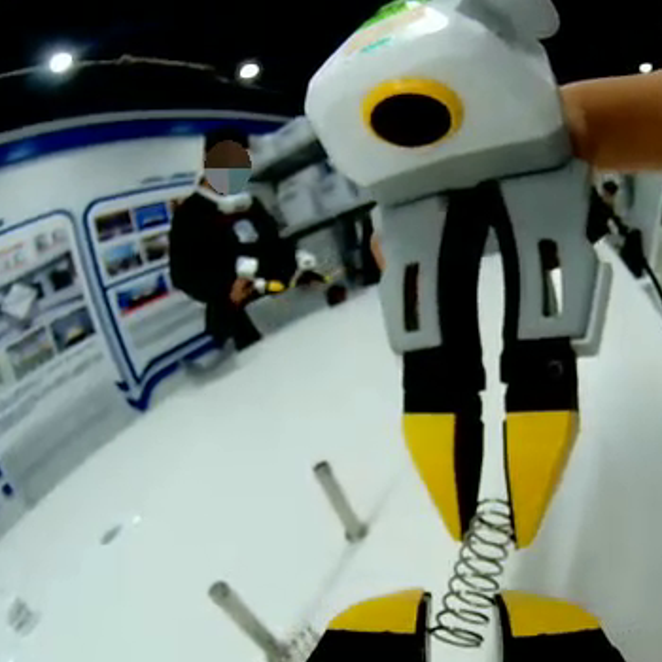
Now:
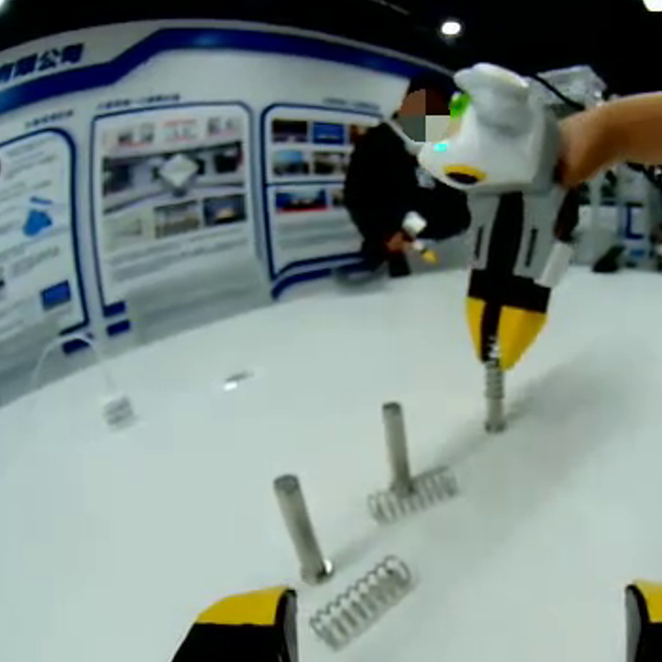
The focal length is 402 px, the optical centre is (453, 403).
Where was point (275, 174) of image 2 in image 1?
[110, 275]
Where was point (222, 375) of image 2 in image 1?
[97, 534]
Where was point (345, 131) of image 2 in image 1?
[167, 208]
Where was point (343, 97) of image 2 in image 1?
[158, 173]
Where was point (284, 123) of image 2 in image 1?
[107, 219]
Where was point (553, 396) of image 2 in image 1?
hidden
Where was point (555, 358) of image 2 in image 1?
hidden
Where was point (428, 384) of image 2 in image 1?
[283, 490]
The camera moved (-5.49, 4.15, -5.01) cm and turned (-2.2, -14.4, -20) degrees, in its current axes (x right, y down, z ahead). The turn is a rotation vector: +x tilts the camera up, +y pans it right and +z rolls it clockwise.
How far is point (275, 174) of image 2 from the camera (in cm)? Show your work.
Same point in image 1: (110, 275)
Lens distortion: too large to triangulate
Estimated depth ≈ 190.4 cm
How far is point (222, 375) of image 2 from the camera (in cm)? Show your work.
Same point in image 1: (97, 534)
Lens distortion: too large to triangulate
Estimated depth ≈ 48.4 cm
